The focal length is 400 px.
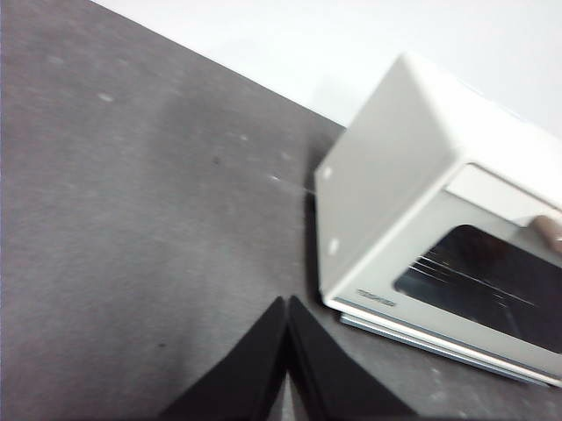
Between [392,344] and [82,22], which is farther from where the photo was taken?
[82,22]

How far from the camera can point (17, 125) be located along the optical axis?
375mm

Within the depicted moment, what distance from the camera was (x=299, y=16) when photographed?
63.9 centimetres

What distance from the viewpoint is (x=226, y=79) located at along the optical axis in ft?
2.18

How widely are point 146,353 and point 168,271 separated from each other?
7.6 cm

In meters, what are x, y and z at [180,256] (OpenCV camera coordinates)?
(-0.096, 0.041, 0.357)

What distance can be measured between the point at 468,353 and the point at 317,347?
0.37m

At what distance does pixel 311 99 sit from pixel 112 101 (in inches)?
14.42

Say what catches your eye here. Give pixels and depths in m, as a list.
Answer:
- table (133, 220): 0.360 m

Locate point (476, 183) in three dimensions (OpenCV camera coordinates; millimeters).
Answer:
(127, -18, 269)

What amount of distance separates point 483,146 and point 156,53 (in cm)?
52.2

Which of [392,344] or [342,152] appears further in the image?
[342,152]

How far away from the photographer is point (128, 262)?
1.070ft

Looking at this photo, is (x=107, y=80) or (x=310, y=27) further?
(x=310, y=27)

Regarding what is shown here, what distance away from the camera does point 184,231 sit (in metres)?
0.38

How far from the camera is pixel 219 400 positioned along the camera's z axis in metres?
0.08

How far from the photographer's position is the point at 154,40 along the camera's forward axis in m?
0.64

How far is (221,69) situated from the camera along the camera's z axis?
2.254 feet
